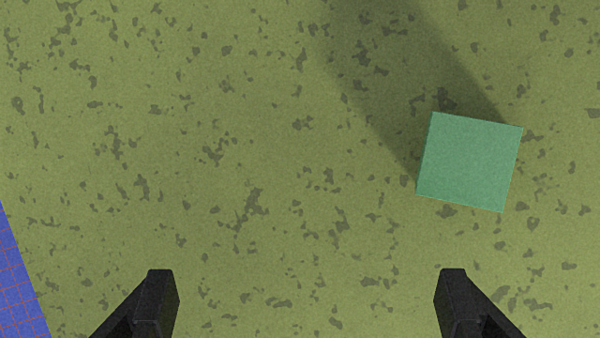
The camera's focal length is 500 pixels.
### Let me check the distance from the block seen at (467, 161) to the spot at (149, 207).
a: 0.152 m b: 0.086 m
a: 0.152 m

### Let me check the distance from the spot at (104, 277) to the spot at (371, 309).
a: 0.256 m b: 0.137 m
b: 0.137 m

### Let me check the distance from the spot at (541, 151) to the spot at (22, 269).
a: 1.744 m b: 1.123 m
b: 1.123 m

